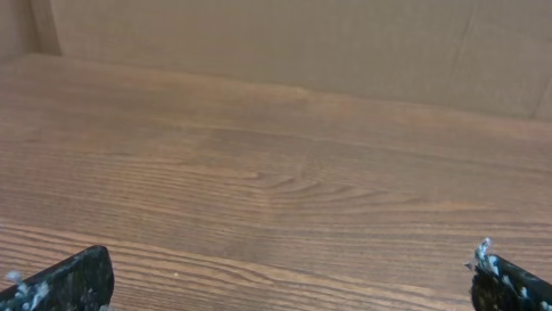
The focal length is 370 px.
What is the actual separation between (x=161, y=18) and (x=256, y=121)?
0.833 feet

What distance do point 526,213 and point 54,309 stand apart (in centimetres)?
42.5

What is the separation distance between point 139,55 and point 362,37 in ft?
1.240

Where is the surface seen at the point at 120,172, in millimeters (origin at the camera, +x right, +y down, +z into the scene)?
(-162, 17, 397)

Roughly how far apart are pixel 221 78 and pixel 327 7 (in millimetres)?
211

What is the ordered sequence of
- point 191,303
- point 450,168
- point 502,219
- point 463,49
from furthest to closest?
point 463,49, point 450,168, point 502,219, point 191,303

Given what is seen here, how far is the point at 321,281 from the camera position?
0.959 ft

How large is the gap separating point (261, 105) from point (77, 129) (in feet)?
0.787

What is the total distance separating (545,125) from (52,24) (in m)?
0.827

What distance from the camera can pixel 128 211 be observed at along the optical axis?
0.350 m

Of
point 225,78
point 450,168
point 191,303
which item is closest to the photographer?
point 191,303

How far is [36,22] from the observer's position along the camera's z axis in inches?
25.39

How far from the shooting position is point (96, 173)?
15.49 inches

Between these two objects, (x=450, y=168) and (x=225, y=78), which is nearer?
(x=450, y=168)

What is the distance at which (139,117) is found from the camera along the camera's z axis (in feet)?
1.638

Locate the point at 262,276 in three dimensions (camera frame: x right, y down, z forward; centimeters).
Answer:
(-1.0, 9.4, 29.4)

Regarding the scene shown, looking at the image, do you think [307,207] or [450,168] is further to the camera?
[450,168]

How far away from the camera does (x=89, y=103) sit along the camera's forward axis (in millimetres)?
526

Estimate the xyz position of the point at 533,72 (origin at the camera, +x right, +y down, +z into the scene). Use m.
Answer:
(0.395, -0.128, 0.536)

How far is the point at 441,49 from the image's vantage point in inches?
21.41

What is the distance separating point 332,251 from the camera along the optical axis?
12.58 inches

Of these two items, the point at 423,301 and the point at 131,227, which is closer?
the point at 423,301

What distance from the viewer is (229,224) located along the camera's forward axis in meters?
0.340
